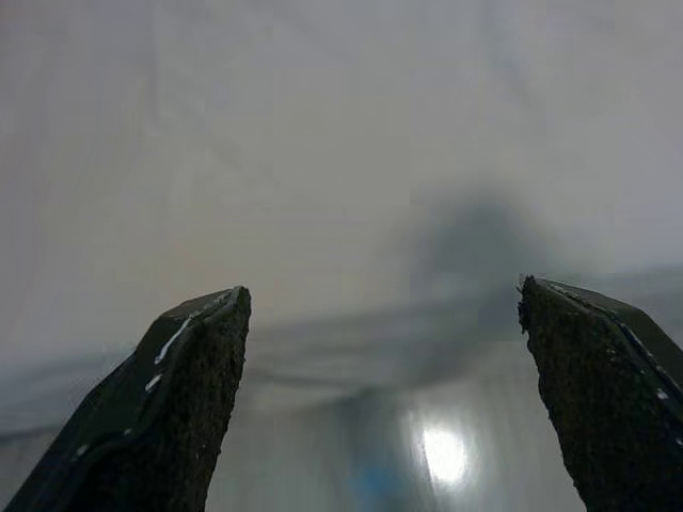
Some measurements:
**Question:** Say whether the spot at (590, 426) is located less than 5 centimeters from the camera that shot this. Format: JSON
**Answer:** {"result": false}

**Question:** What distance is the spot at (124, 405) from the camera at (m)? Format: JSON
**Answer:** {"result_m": 0.060}

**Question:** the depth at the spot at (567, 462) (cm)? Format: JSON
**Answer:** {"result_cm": 8.2}

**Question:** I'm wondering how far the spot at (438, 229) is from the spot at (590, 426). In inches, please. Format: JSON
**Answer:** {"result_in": 10.7}

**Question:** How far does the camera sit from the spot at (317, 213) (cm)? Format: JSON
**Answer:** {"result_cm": 34.0}

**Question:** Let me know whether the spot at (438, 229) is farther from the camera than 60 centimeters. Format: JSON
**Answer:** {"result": false}

